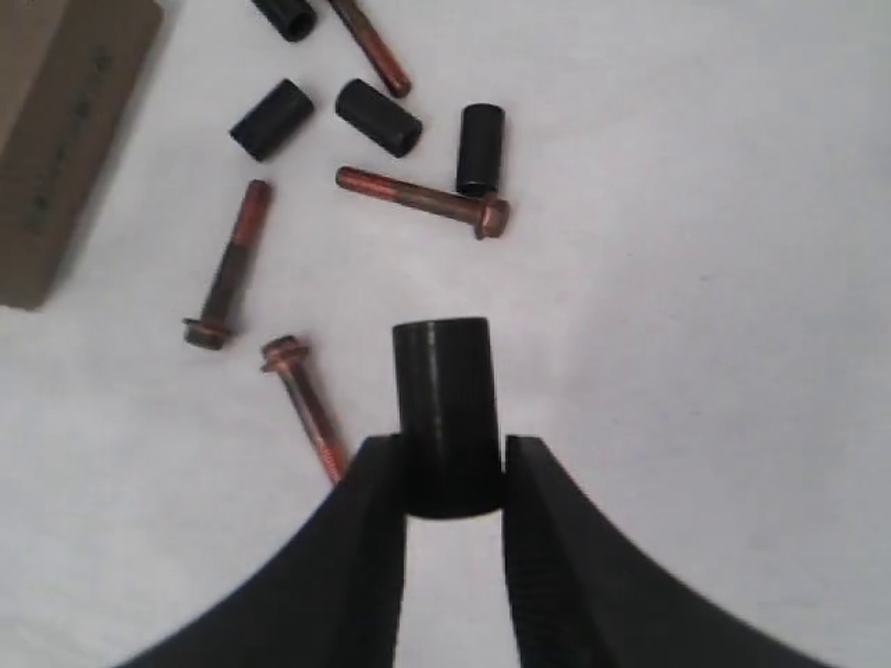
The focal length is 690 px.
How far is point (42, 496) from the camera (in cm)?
29.0
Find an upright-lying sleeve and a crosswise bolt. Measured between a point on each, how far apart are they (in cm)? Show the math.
Upright-lying sleeve: pixel (481, 148), depth ~ 27.5 cm
Crosswise bolt: pixel (418, 198), depth ~ 28.2 cm
Gap in the image plane ~ 3.2 cm
Depth gap = 28.2 - 27.5 = 0.7 cm
Distance = sqrt(gap in the image plane**2 + depth gap**2) = sqrt(3.2**2 + 0.7**2) = 3.3 cm
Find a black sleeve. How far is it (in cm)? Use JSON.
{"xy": [444, 383], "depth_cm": 11.6}
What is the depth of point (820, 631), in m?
0.252
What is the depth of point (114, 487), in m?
0.287
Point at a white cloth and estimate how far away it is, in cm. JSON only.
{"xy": [696, 362], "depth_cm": 26.9}
